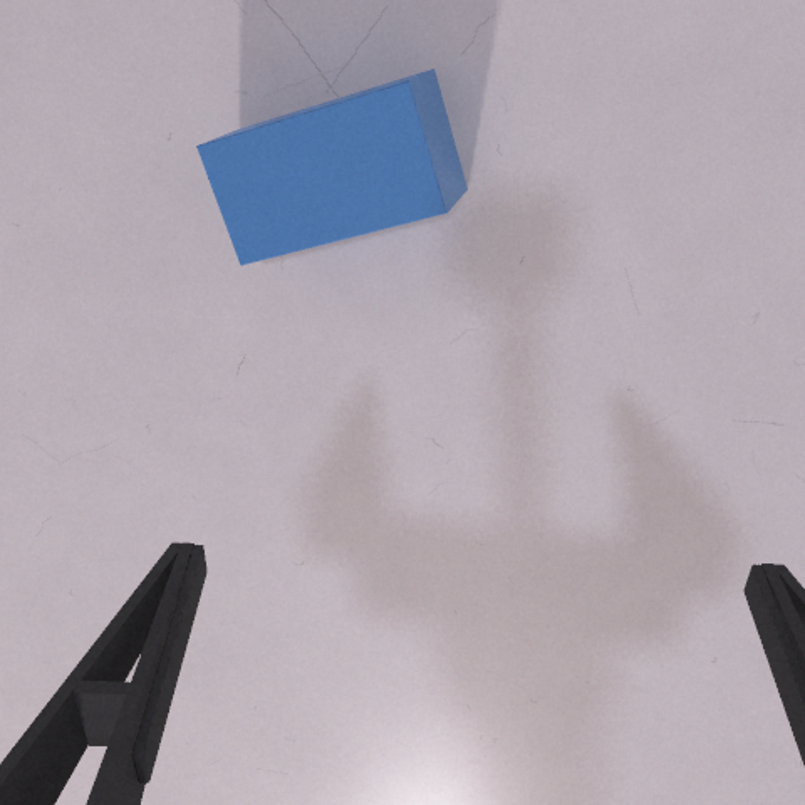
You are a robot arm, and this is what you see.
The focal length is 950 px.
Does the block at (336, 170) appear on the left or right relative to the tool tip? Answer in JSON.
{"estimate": "left"}
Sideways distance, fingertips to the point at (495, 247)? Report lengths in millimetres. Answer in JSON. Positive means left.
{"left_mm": -16}
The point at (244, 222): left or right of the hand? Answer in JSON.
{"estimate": "left"}
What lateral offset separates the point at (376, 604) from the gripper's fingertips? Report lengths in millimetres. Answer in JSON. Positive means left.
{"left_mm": 31}
